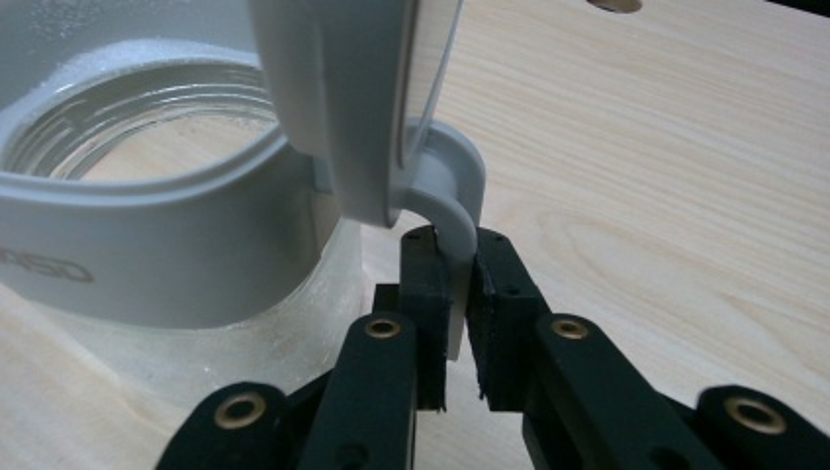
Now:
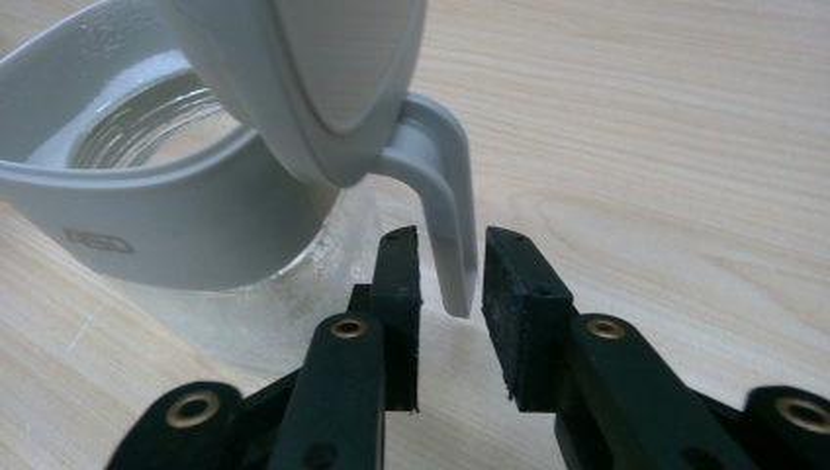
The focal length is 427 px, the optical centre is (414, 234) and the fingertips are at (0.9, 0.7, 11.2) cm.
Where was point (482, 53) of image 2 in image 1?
[508, 65]
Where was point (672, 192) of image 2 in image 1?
[688, 229]
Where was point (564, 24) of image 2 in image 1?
[586, 48]
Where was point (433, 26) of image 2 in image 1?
[460, 30]
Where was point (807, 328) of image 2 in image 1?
[807, 369]
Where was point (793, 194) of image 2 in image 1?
[794, 243]
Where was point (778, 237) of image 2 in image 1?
[781, 282]
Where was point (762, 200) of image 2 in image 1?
[767, 246]
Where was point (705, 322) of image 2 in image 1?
[720, 356]
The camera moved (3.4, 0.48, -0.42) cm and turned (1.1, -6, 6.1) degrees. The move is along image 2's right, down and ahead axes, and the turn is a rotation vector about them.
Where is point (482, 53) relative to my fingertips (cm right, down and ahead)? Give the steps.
In image 1: (508, 65)
Lens distortion: small
With the camera's turn undone = (508, 65) rotated by (-1.1, 6, -6.1) degrees = (536, 58)
Disparity in x = 536 - 482 = 54 px
Pixels from centre = 536 - 414 = 122 px
Depth = (focal length * move right - pixels from centre * move ahead) / disparity = (427 * 3.4 - 122 * (-0.42)) / 54 = (1451.8 - (-51.24)) / 54 = 1503.04 / 54 = 27.8 cm
Right of the camera = (x - centre x) * depth / focal length = (482 - 414) * 27.8 / 427 = 4.4 cm
Down from the camera = (y - centre y) * depth / focal length = (53 - 234) * 27.8 / 427 = -11.8 cm
Offset = (right, down, depth) - fingertips = (4.4, -11.8, 27.8) - (0.9, 0.7, 11.2) = (3.5, -12.5, 16.6) cm
Between the fingers? no
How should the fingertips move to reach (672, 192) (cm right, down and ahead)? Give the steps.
In image 1: (688, 229)
Lens distortion: small
With the camera's turn undone = (688, 229) rotated by (-1.1, 6, -6.1) degrees = (754, 203)
Disparity in x = 754 - 672 = 82 px
Pixels from centre = 754 - 414 = 340 px
Depth = (focal length * move right - pixels from centre * move ahead) / disparity = (427 * 3.4 - 340 * (-0.42)) / 82 = (1451.8 - (-142.8)) / 82 = 1594.6 / 82 = 19.4 cm
Right of the camera = (x - centre x) * depth / focal length = (672 - 414) * 19.4 / 427 = 11.7 cm
Down from the camera = (y - centre y) * depth / focal length = (192 - 234) * 19.4 / 427 = -1.9 cm
Offset = (right, down, depth) - fingertips = (11.7, -1.9, 19.4) - (0.9, 0.7, 11.2) = (10.8, -2.6, 8.2) cm
Between the fingers? no
